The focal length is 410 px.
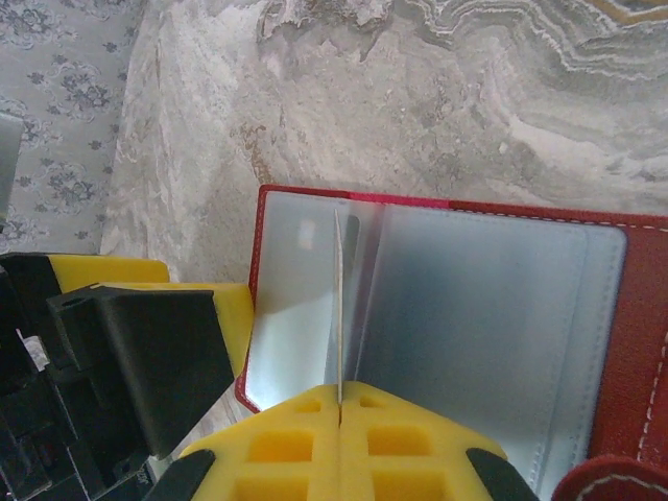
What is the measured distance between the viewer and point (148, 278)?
245mm

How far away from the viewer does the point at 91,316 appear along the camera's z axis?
123mm

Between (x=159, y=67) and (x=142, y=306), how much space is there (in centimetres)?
30.8

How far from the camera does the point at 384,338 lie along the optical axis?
0.13 m

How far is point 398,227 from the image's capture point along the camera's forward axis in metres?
0.13

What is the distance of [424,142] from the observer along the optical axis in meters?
0.13

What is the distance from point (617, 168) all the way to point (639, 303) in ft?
0.10

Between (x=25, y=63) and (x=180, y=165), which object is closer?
(x=180, y=165)

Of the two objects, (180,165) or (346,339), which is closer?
(346,339)

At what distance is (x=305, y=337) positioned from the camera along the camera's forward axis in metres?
0.16

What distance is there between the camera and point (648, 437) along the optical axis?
78 mm

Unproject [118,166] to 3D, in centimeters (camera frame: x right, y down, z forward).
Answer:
(-23.6, -9.2, 44.0)

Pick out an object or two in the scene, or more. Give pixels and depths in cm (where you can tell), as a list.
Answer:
- credit card (339, 303)
- red card holder (639, 314): 8.1 cm

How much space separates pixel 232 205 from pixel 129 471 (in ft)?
0.45

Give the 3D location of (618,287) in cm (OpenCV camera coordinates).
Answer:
(5.9, 0.8, 8.4)

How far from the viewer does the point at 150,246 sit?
1.106ft

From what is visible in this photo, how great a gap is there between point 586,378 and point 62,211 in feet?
1.86

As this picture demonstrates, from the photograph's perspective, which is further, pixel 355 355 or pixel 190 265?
pixel 190 265
